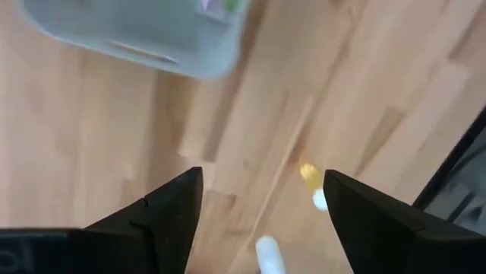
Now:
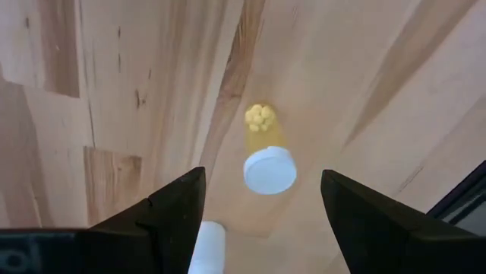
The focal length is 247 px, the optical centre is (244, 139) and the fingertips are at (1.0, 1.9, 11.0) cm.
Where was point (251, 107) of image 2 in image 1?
[304, 165]
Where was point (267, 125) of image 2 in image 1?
[312, 175]
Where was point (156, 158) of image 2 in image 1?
[245, 197]
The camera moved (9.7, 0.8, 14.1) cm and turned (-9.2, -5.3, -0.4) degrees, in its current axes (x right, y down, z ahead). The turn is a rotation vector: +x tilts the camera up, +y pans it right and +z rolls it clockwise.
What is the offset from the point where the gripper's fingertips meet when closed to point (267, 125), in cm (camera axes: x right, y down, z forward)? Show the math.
Match in image 1: (312, 175)
Lens distortion: small
Without the rotation = (312, 175) rotated by (9.2, 5.3, 0.4) degrees = (336, 136)
Shift in x = 336 − 267 = 69 px
Pixels from centre = 336 − 244 = 92 px
Depth = (focal length × move right − pixels from centre × move ahead) ÷ shift = (247 × 9.7 − 92 × 14.1) ÷ 69 = (2395.9 − 1297.2) ÷ 69 = 1098.7 ÷ 69 = 15.9 cm
Right of the camera = (x − centre x) × depth ÷ focal length = (267 − 244) × 15.9 ÷ 247 = 1.5 cm
Down from the camera = (y − centre y) × depth ÷ focal length = (125 − 139) × 15.9 ÷ 247 = -0.9 cm
From the fingertips = (right, down, depth) − fingertips = (1.5, -0.9, 15.9) − (1.0, 1.9, 11.0) = (0.5, -2.8, 4.9) cm
Between the fingers? no
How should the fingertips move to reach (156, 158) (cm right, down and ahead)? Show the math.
Match in image 1: (245, 197)
Lens distortion: small
Without the rotation = (245, 197) rotated by (9.2, 5.3, 0.4) degrees = (267, 157)
Shift in x = 267 − 156 = 111 px
Pixels from centre = 267 − 244 = 23 px
Depth = (focal length × move right − pixels from centre × move ahead) ÷ shift = (247 × 9.7 − 23 × 14.1) ÷ 111 = (2395.9 − 324.3) ÷ 111 = 2071.6 ÷ 111 = 18.7 cm
Right of the camera ≈ -6.8 cm
Down from the camera ≈ 1.5 cm
From the fingertips = (right, down, depth) − fingertips = (-6.8, 1.5, 18.7) − (1.0, 1.9, 11.0) = (-7.8, -0.4, 7.7) cm
Between the fingers? no
